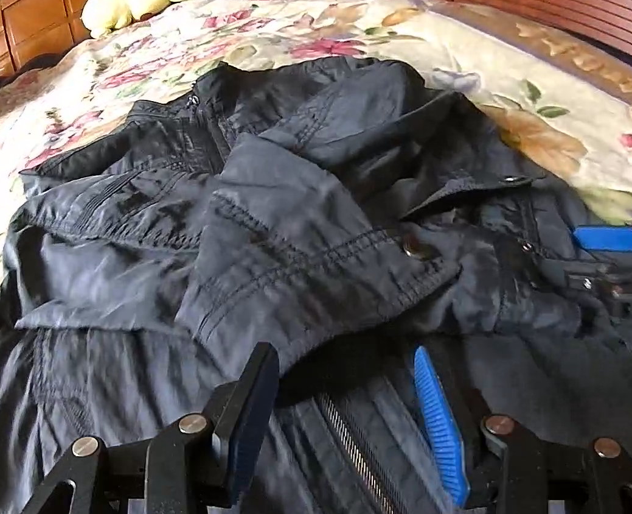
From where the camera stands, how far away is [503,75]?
0.434 m

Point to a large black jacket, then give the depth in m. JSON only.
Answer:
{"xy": [259, 242], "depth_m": 0.209}

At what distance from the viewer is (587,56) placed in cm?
42.1

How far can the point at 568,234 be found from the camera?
0.214 meters

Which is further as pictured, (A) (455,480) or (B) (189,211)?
(B) (189,211)

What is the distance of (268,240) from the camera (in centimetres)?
21.1

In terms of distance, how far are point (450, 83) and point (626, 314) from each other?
399mm

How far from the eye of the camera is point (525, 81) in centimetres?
41.5

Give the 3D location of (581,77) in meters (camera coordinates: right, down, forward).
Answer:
(0.378, -0.265, 0.396)

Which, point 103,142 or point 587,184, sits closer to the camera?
point 587,184

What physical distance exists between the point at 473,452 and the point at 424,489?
8.0 centimetres

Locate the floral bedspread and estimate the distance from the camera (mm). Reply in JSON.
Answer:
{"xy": [539, 53], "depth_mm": 442}

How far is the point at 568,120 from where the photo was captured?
0.353 m

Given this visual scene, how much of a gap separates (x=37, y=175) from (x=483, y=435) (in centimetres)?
47.9

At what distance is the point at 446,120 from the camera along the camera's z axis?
320 mm

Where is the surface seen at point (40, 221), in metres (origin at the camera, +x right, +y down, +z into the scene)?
(-0.275, -0.035, 0.298)

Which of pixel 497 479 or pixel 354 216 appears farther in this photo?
pixel 354 216

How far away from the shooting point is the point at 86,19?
1029 millimetres

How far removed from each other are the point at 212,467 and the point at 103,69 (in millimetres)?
1164
